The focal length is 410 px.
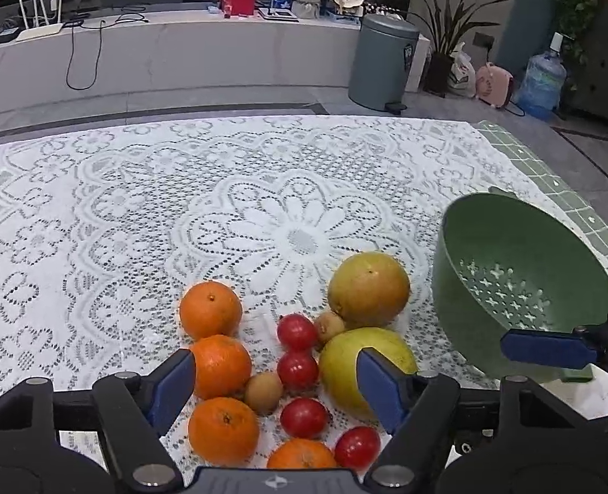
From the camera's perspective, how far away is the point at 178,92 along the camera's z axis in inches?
62.16

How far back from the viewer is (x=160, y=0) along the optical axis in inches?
60.96

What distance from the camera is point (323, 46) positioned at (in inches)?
65.69

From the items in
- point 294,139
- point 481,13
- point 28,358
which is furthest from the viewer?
point 481,13

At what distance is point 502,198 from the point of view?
382 mm

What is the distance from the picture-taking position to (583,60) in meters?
2.07

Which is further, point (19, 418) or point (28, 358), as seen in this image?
point (28, 358)

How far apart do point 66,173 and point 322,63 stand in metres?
1.54

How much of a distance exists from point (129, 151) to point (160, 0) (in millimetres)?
1533

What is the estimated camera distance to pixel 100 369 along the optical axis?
0.27 m

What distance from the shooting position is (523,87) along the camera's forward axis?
2.21 m

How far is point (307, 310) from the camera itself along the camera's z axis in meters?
0.34

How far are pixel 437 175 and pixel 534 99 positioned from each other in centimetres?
221.3

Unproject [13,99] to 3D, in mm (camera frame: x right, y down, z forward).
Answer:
(-1213, -645, 1318)

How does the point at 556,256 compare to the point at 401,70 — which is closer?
the point at 556,256

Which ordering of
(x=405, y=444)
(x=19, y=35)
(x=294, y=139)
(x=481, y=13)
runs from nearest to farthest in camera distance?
(x=405, y=444) → (x=294, y=139) → (x=19, y=35) → (x=481, y=13)

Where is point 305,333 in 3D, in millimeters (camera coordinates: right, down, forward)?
(1, 64, 298)

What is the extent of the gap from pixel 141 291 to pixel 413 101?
6.186ft

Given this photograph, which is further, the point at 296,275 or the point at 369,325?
the point at 296,275

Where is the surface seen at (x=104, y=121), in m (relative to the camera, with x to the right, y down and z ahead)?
(-0.738, -0.476, 1.345)

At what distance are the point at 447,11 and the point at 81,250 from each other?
84.48 inches

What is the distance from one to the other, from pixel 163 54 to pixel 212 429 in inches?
63.88

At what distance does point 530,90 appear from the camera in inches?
84.70
